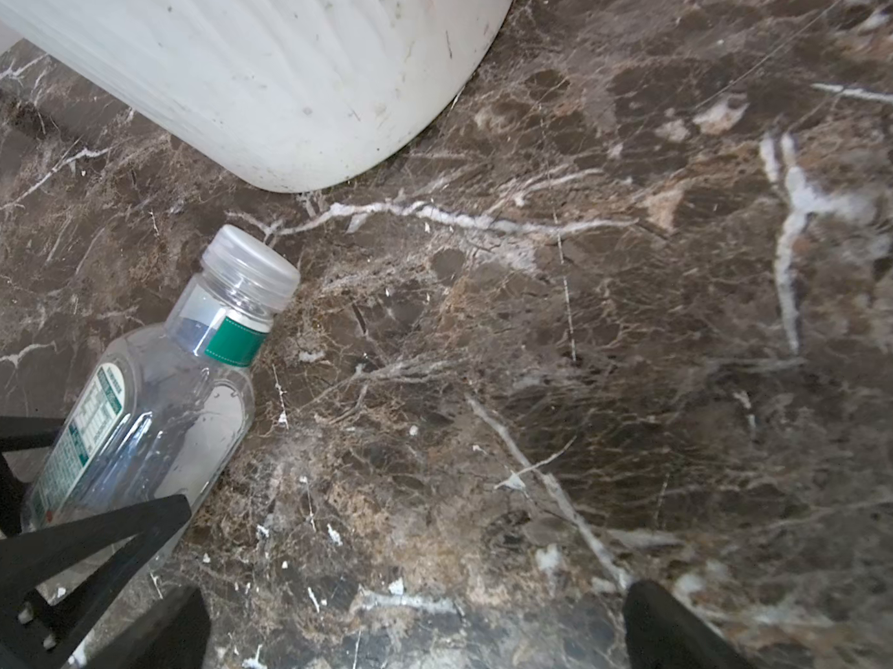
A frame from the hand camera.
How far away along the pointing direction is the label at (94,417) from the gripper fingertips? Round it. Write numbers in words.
Nine centimetres.

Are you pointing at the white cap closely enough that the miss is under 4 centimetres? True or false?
False.

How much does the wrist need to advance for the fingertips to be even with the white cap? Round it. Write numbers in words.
Ten centimetres.

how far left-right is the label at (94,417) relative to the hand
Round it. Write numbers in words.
Thirteen centimetres left.

